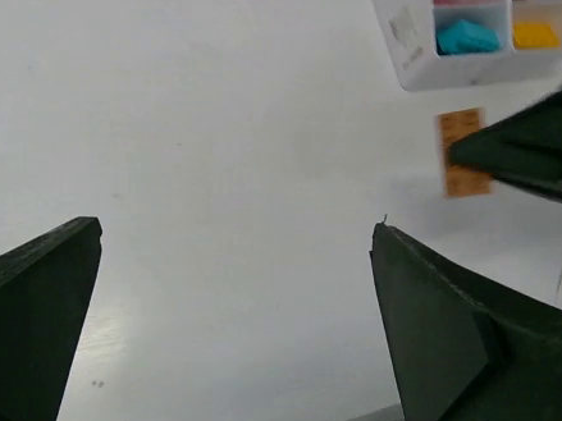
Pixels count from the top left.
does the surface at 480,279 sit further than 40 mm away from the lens Yes
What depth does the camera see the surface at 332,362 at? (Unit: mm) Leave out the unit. 463
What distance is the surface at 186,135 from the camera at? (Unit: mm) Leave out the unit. 487
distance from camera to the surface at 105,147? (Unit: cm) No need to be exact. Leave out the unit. 46
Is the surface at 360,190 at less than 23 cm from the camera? No
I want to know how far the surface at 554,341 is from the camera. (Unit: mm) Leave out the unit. 66
